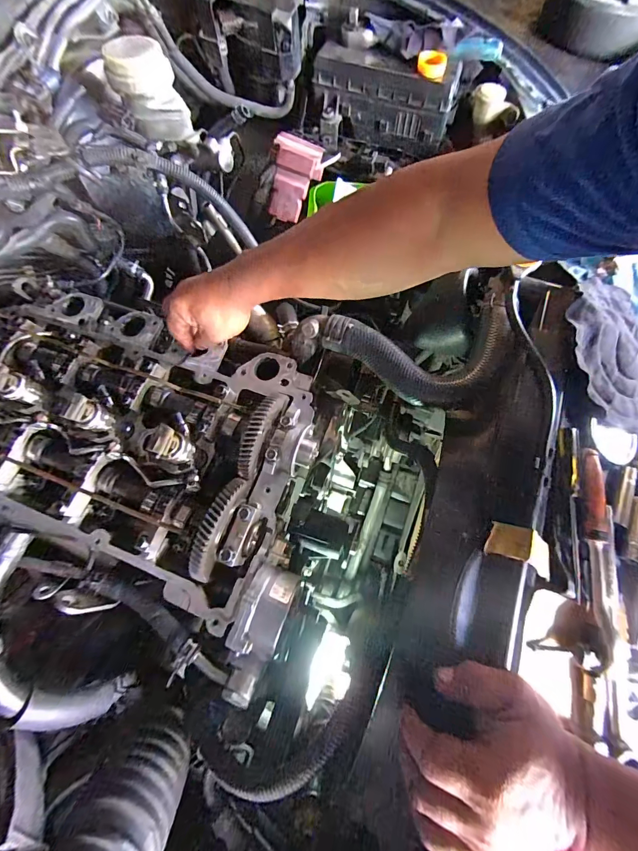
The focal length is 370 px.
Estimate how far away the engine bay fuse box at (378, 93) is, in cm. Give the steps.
Opposite edges: (312, 81), (455, 104)
Physical size ≈ 23.3 cm
Apparent size = √((455 − 312)² + (104 − 81)²) = 145 px
Depth = focal length × physical size ÷ apparent size = 370 × 23.3 ÷ 145 = 59.5 cm
